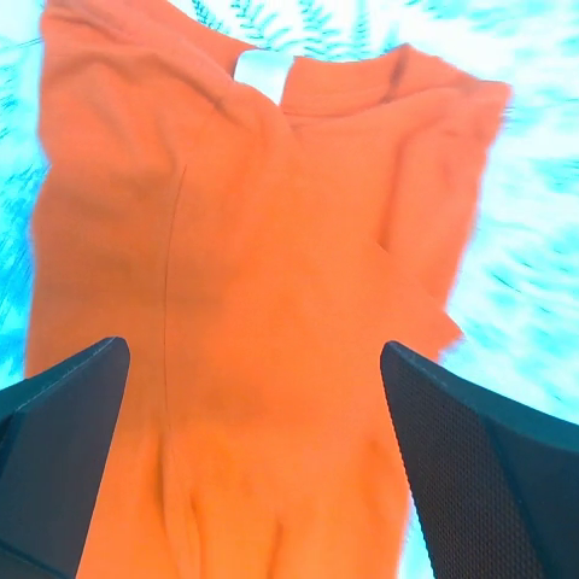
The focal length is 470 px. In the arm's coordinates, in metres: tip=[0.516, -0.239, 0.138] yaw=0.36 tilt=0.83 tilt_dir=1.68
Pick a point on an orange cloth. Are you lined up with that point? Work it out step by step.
Orange cloth: at (257, 240)
Going straight down, the gripper lands at: (197, 310)
Error right in the picture ≈ 0.033 m
Error up in the picture ≈ 0.038 m
Picture right, in the arm's axes = (cos(yaw), sin(yaw)) = (cos(0.36), sin(0.36)) = (0.936, 0.352)
Picture up, in the arm's axes = (-sin(yaw), cos(yaw)) = (-0.352, 0.936)
Move = error right · picture right + error up · picture up = 0.033 · (0.936, 0.352) + 0.038 · (-0.352, 0.936) = (0.018, 0.047) m
New position = tip + move = (0.516, -0.239) + (0.018, 0.047) = (0.534, -0.192) m
Distance to move = √(0.018² + 0.047²) = 0.050 m
Lined up (within 0.02 m)? 0.050 ≥ 0.02, so no
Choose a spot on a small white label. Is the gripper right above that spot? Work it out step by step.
Small white label: at (262, 69)
Going straight down, the gripper lands at: (197, 310)
Error right in the picture ≈ 0.035 m
Error up in the picture ≈ 0.130 m
Picture right, in the arm's axes = (cos(yaw), sin(yaw)) = (cos(0.36), sin(0.36)) = (0.936, 0.352)
Picture up, in the arm's axes = (-sin(yaw), cos(yaw)) = (-0.352, 0.936)
Move = error right · picture right + error up · picture up = 0.035 · (0.936, 0.352) + 0.130 · (-0.352, 0.936) = (-0.013, 0.134) m
New position = tip + move = (0.516, -0.239) + (-0.013, 0.134) = (0.503, -0.105) m
Distance to move = √((-0.013)² + 0.134²) = 0.135 m
Lined up (within 0.02 m)? 0.135 ≥ 0.02, so no
